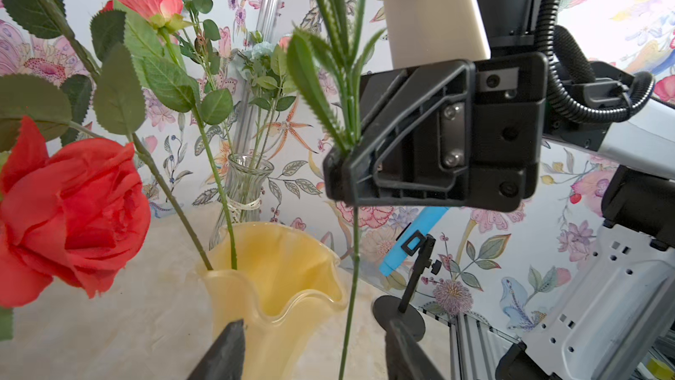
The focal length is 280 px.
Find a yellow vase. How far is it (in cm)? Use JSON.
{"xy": [290, 308], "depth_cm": 22.4}
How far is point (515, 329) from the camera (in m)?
0.68
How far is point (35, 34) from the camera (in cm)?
17.7
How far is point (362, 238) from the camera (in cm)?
79.9
